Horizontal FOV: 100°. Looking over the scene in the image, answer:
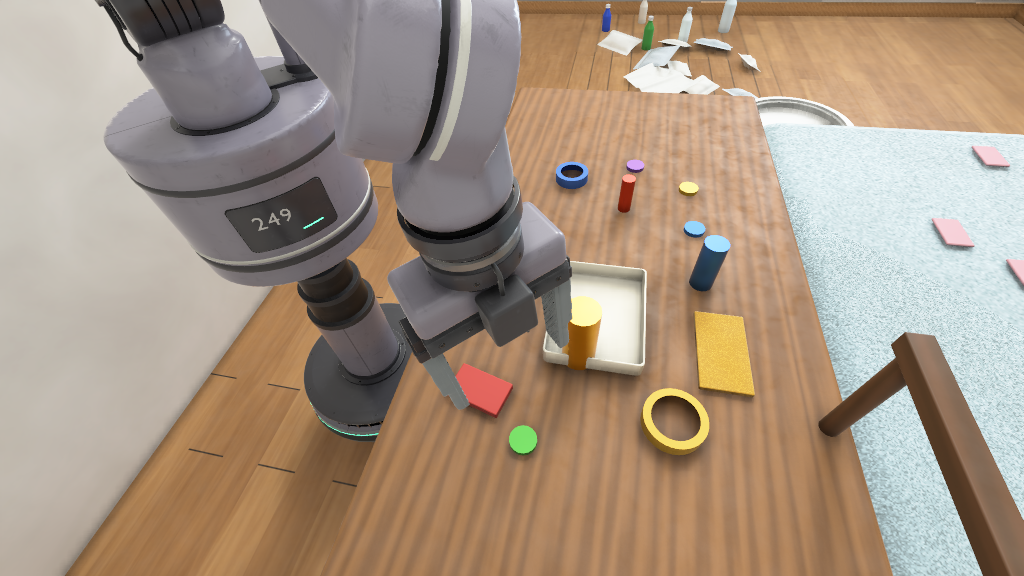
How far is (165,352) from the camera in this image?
1.407 meters

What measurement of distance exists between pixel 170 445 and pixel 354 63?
1.770 metres

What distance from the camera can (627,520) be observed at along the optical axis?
1.611 ft

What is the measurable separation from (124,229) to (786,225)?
65.81 inches

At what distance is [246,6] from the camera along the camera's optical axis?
1.548m

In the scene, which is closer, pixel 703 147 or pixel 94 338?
pixel 703 147

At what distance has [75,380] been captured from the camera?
1165 mm

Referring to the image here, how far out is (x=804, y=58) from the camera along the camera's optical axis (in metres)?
2.899

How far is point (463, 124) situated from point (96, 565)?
5.775ft

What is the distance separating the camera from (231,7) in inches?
58.66

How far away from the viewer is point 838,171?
1.304m

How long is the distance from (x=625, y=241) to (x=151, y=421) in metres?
1.579

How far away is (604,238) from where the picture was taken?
78.4cm

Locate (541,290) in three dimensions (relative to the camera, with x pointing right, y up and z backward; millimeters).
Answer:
(20, -2, -300)

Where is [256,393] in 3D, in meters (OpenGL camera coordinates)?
(-0.902, -0.372, -1.525)

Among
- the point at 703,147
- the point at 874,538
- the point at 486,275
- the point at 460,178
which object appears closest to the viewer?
the point at 460,178

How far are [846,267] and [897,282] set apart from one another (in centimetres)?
10.6

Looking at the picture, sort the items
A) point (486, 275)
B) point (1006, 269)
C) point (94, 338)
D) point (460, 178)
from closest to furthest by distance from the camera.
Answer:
point (460, 178), point (486, 275), point (1006, 269), point (94, 338)

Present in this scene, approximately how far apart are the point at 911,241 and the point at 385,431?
1.342m

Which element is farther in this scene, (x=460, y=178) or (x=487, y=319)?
(x=487, y=319)

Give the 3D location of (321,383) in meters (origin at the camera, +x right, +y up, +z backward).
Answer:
(-0.542, -0.272, -1.229)

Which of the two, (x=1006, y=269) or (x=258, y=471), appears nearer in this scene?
(x=1006, y=269)

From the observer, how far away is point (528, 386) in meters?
0.605
